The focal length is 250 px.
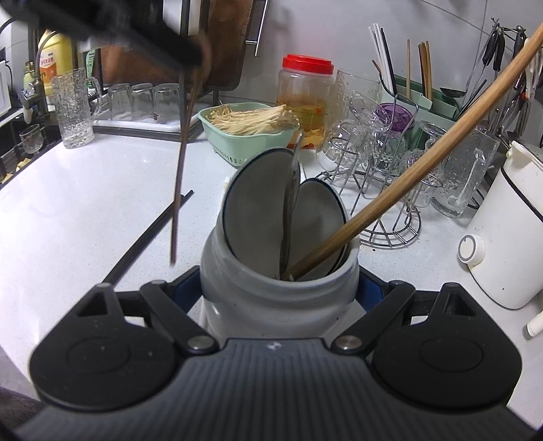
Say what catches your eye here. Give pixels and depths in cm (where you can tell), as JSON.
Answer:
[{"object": "red-lidded jar", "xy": [307, 88], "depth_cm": 38.5}, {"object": "white cooker", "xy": [509, 237]}, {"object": "long wooden handle", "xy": [407, 179], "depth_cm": 7.4}, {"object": "green utensil caddy", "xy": [427, 98], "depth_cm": 34.2}, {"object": "white ceramic jar", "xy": [278, 305], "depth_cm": 7.8}]

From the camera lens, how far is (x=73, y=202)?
26.4 centimetres

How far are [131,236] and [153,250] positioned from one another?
3.6cm

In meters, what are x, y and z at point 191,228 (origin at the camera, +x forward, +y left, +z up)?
(0.266, 0.092, -0.021)

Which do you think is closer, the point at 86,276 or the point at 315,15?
the point at 86,276

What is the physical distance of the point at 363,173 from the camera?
13.59 inches

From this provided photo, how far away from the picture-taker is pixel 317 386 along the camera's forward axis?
42mm

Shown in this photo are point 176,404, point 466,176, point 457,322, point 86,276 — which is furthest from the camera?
point 466,176

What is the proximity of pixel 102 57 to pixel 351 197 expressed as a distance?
61.2 cm

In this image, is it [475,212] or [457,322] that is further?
[475,212]

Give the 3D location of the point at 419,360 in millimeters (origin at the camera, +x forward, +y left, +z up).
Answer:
(45, -35, -37)

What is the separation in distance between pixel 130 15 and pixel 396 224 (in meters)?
0.343

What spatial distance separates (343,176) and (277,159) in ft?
0.925

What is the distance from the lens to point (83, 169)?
1.067 feet

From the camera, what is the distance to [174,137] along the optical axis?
16.20 inches

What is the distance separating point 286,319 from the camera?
79 mm

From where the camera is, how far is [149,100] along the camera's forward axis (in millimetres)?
425

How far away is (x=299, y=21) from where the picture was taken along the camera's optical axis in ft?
1.253
